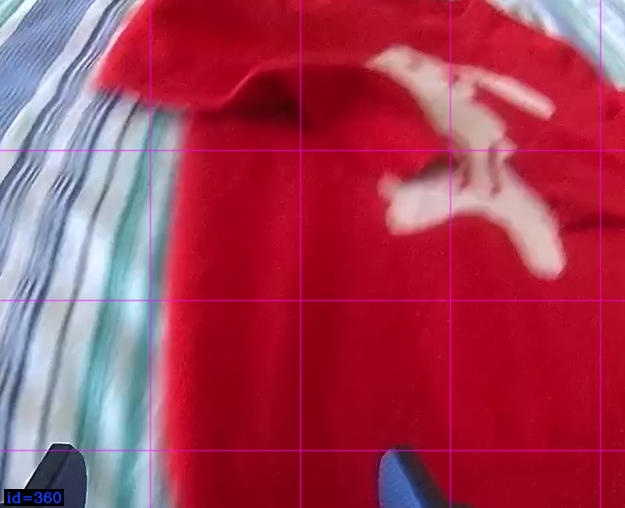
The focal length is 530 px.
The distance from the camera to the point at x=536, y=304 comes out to 26.5 cm.
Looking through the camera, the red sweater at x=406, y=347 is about 23.4 cm away.
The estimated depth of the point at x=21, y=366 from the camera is 19.8 cm.
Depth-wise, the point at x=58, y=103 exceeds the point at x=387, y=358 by 7.1 cm.
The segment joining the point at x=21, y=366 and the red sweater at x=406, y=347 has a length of 17.2 cm.
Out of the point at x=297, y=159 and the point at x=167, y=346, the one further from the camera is the point at x=297, y=159.
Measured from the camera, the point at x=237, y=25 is 34.9 cm away.
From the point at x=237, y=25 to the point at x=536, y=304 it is 26.7 cm.
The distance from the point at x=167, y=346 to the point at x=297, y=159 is 13.3 cm.
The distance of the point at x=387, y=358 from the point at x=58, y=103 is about 25.3 cm.
